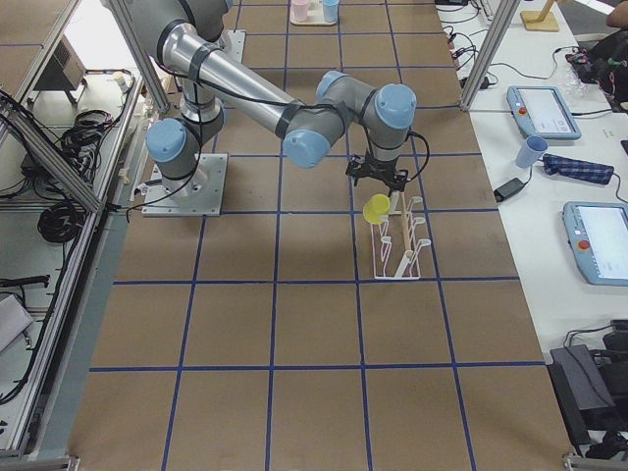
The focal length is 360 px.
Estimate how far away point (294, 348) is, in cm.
97.3
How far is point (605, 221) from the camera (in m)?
1.209
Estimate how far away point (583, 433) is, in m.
0.877
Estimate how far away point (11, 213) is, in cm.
195.8
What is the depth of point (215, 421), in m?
0.887
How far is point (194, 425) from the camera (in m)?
0.882
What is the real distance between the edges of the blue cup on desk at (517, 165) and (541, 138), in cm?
12.1
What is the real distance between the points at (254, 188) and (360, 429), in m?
0.780
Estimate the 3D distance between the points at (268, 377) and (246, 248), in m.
0.380
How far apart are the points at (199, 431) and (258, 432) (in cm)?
14.2
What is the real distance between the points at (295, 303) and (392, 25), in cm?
141.1
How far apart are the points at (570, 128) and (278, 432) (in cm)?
150.4
